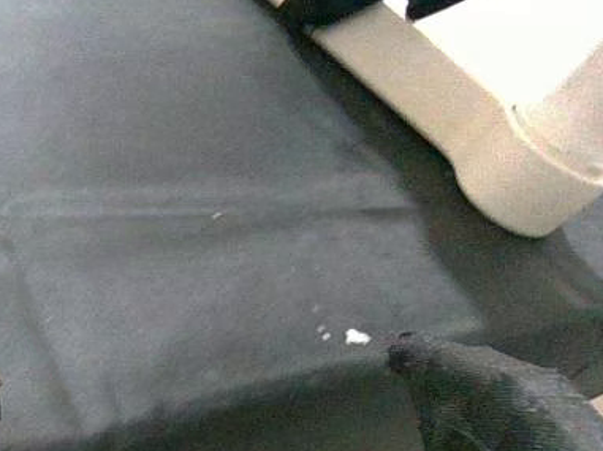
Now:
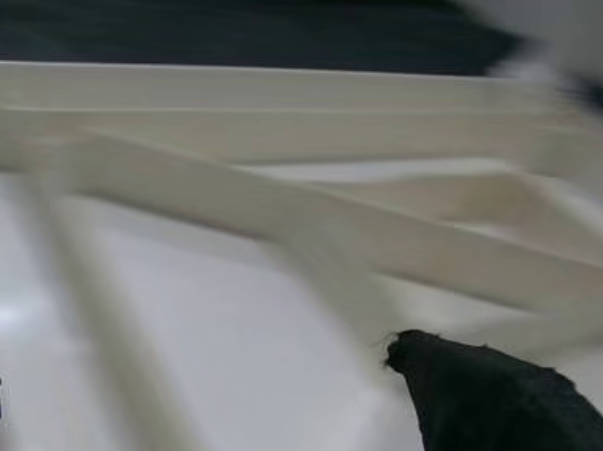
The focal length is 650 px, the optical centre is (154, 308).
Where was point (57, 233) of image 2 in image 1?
out of view
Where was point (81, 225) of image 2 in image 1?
out of view
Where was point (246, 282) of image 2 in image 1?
out of view
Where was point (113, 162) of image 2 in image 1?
out of view
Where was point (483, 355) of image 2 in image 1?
on the gripper
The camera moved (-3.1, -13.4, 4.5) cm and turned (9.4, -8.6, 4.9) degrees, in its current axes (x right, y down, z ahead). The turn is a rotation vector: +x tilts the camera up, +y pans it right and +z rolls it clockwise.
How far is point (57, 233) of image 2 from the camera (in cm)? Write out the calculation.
In image 1: out of view, so can't triangulate
Estimated depth: about 29.4 cm
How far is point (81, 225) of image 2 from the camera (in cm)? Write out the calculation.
In image 1: out of view, so can't triangulate
Estimated depth: about 30.0 cm
